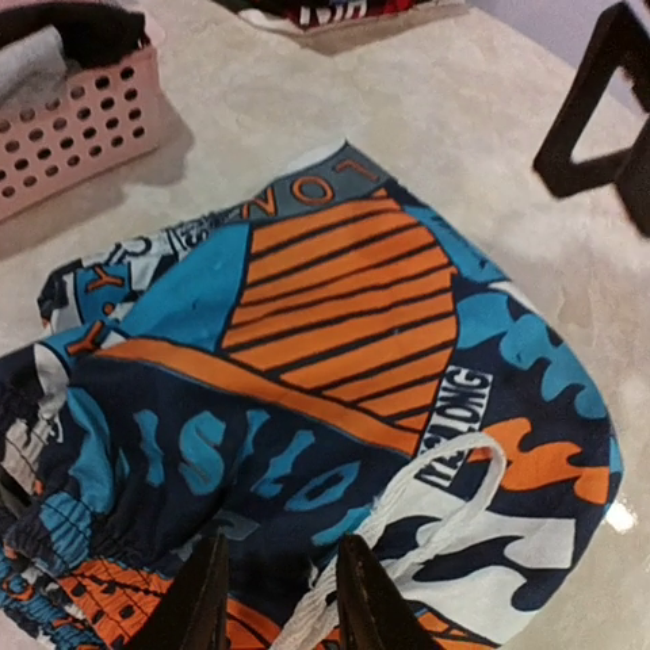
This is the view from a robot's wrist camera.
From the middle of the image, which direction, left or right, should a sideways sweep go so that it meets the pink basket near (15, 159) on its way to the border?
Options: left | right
left
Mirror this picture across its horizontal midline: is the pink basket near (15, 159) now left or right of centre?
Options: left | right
left
